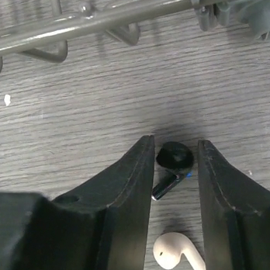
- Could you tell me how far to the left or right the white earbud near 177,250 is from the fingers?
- Right: 0.2 cm
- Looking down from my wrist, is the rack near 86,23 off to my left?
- Yes
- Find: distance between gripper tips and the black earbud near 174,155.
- About 0.5 cm
